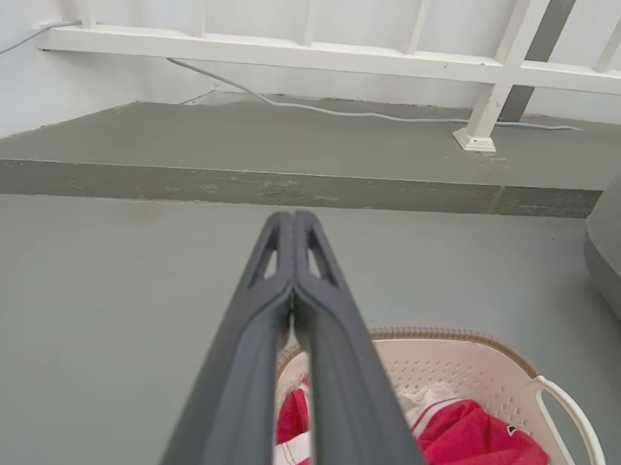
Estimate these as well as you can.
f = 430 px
what is distance of point column 118, row 9 to the camera
In cm, please. -> 75.4
Can you tell how far point column 572, row 336 is from the camera in cm? -> 68.3
Please tell me whether point column 191, row 103 or point column 271, row 49 is farther from the camera. -> point column 191, row 103
Tell me how far into the scene point column 443, row 199 sits, measured from the camera. In cm, please. -> 84.6
Can you tell me which is farther away, point column 381, row 105 or point column 64, row 281? -> point column 381, row 105
Estimate the true distance between point column 118, row 9 and point column 381, row 105. In cm, please. -> 62.9
